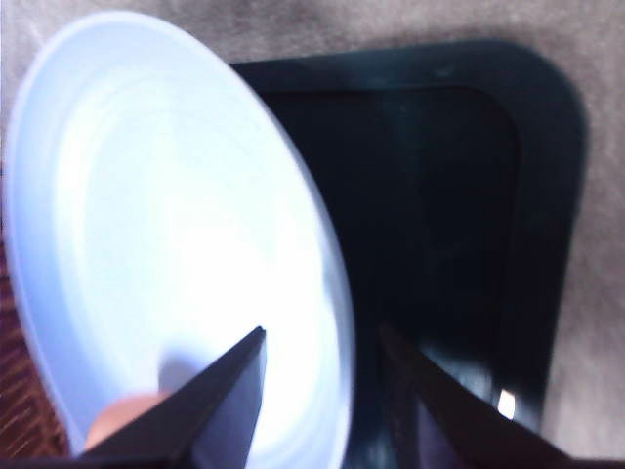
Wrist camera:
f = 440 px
Estimate the camera's range to the spot at x=556, y=84. Report lengths in m. Use a full sentence.
The distance from the camera to the spot at x=556, y=84 is 0.097 metres.
Am I right that the spot at x=247, y=131 is closer to the camera than the spot at x=568, y=45, or not? Yes or no?
No
Tell me the distance from the viewpoint to the spot at x=330, y=32. Report lengths in m. Use a full sentence.
The distance from the camera to the spot at x=330, y=32 is 0.129 metres.
From the camera's point of view, which is nearer: the spot at x=156, y=282 or the spot at x=568, y=198? Use a full sentence.
Looking at the spot at x=156, y=282 and the spot at x=568, y=198, the camera sits closer to the spot at x=568, y=198.
